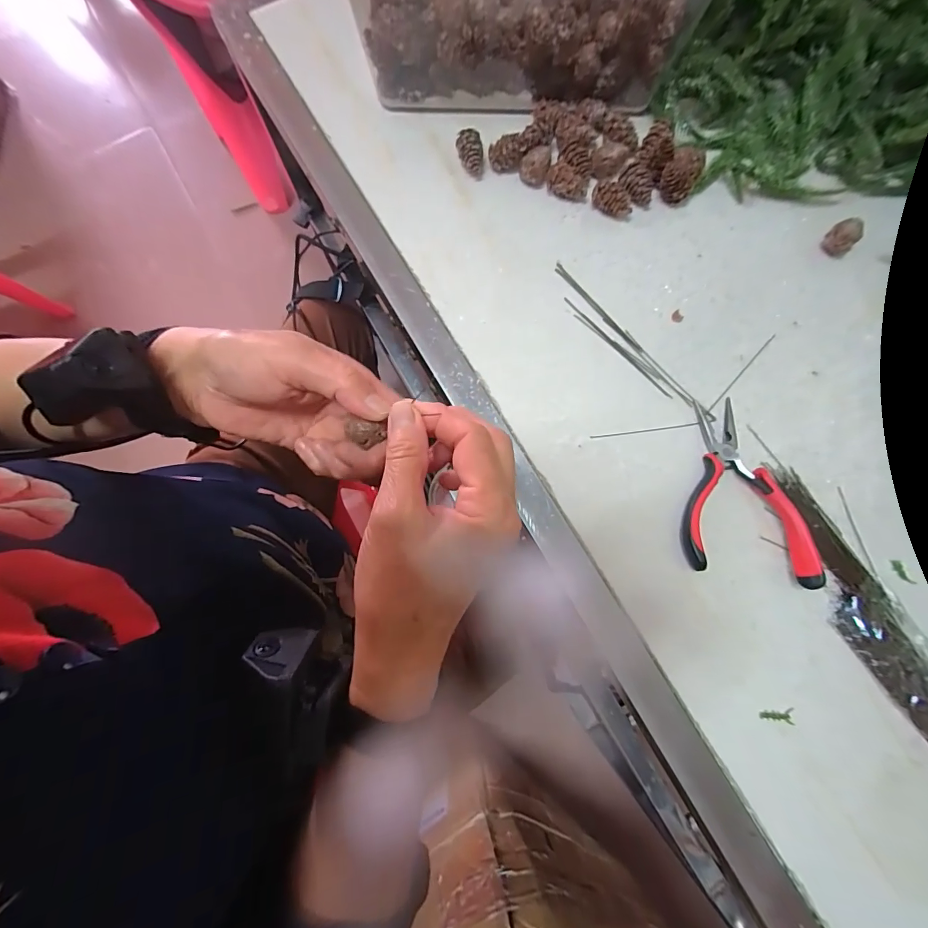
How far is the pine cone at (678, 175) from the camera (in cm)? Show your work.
Edge pixels: (694, 146), (665, 203)
True span across the view ≈ 5.4 cm
Span in pixels = √((694 - 665)² + (203 - 146)²) = 64 px
Focal length ≈ 410 px
Depth = focal length · true span / span in pixels = 410 · 5.4 / 64 = 34.6 cm
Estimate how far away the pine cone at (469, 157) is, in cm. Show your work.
Edge pixels: (464, 128), (479, 179)
True span across the view ≈ 4.6 cm
Span in pixels = √((479 - 464)² + (179 - 128)²) = 53 px
Depth = focal length · true span / span in pixels = 410 · 4.6 / 53 = 35.6 cm
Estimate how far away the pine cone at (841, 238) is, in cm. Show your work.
Edge pixels: (861, 219), (825, 254)
True span across the view ≈ 4.2 cm
Span in pixels = √((861 - 825)² + (254 - 219)²) = 50 px
Depth = focal length · true span / span in pixels = 410 · 4.2 / 50 = 34.4 cm
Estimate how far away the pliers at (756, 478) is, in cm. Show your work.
Edge pixels: (697, 402), (697, 571)
True span across the view ≈ 12.4 cm
Span in pixels = 571 - 402 = 169 px
Depth = focal length · true span / span in pixels = 410 · 12.4 / 169 = 30.1 cm
